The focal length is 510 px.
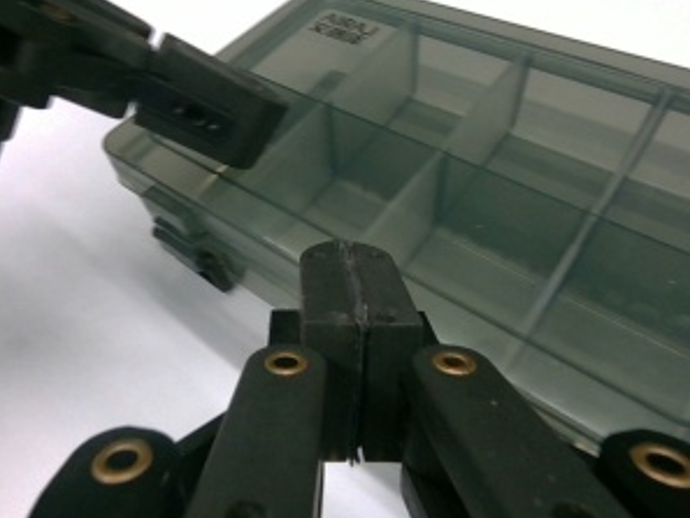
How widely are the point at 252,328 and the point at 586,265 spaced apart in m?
0.112

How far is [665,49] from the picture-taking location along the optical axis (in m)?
0.251

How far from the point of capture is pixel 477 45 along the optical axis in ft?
0.673

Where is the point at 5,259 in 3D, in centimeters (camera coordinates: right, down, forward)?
(-14.7, 0.0, 20.5)

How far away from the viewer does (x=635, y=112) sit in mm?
188

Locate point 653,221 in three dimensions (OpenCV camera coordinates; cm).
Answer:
(11.3, -1.4, 19.5)

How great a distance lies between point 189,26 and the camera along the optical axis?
299 mm

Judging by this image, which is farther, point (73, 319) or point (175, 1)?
point (175, 1)

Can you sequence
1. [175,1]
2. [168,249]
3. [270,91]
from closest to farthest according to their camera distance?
[270,91] → [168,249] → [175,1]

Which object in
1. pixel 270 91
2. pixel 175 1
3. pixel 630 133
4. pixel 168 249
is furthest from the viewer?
pixel 175 1

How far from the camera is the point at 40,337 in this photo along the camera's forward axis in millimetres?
182

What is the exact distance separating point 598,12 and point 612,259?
0.596ft

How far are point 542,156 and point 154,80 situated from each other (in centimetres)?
15.9

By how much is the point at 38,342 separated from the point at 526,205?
0.589 ft

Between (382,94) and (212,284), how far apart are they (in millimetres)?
108

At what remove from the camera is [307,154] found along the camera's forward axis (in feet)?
0.621

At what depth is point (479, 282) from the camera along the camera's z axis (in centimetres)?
18.5

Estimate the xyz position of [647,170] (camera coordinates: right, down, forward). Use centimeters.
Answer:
(11.5, -3.4, 20.3)

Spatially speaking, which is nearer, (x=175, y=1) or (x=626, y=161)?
(x=626, y=161)

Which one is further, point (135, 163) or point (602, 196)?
point (602, 196)

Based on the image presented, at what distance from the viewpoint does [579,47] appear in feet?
0.618

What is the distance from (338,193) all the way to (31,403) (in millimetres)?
140

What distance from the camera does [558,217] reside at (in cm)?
15.6
